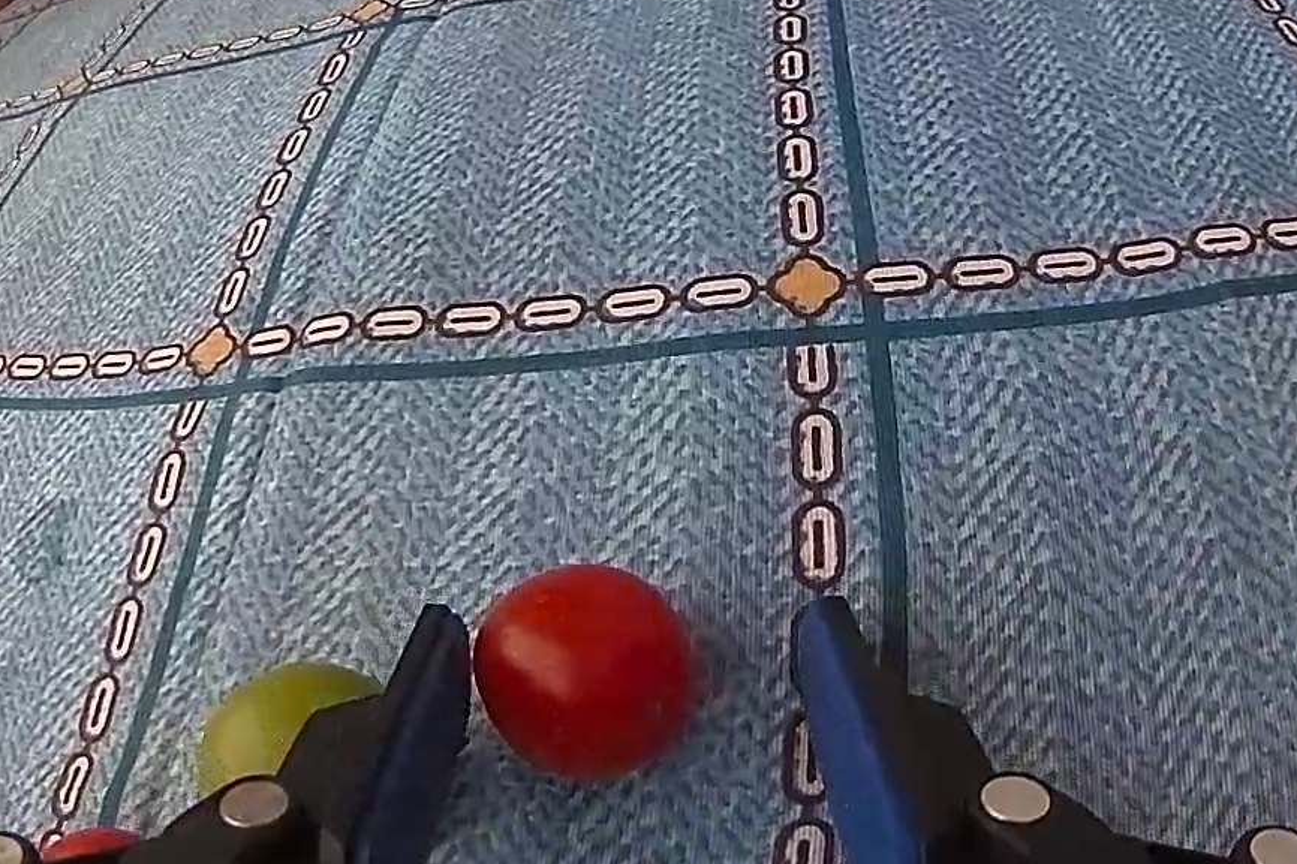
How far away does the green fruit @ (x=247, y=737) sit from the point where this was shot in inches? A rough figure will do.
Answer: 4
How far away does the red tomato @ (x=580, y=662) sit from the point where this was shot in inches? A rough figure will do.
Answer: 4
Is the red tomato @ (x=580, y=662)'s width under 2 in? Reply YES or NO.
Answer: YES
